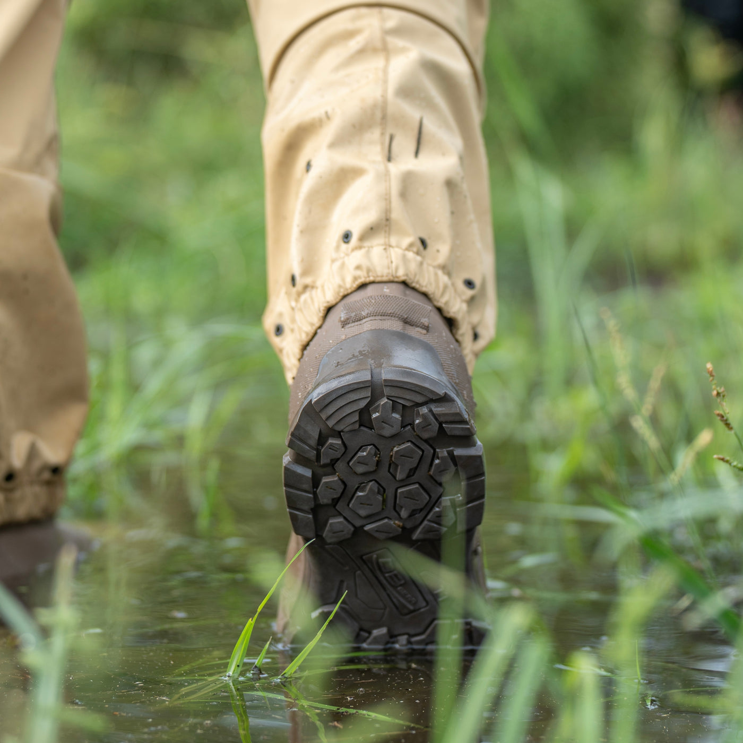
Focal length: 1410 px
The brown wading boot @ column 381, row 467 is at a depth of sixty-six centimetres.
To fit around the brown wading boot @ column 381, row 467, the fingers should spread nine centimetres.
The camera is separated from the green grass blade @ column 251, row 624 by sixty-two centimetres.
